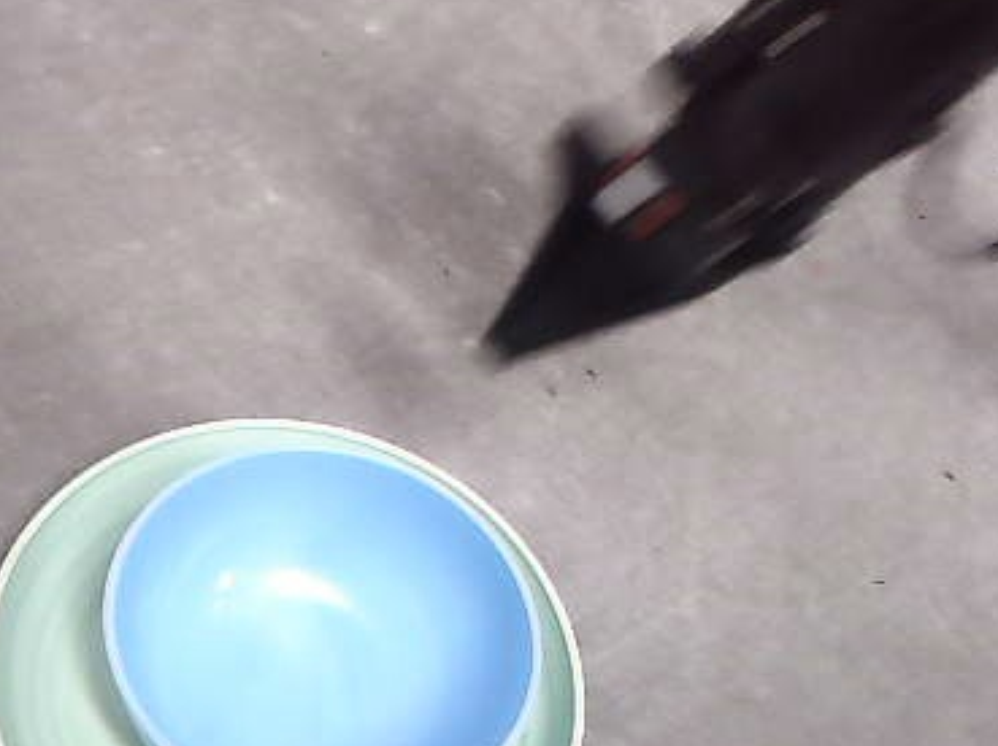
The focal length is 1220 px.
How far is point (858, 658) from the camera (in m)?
0.481
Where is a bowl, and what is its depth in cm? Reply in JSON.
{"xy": [317, 628], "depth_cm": 43.3}
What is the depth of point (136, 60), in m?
0.612
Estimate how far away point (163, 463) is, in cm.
44.9
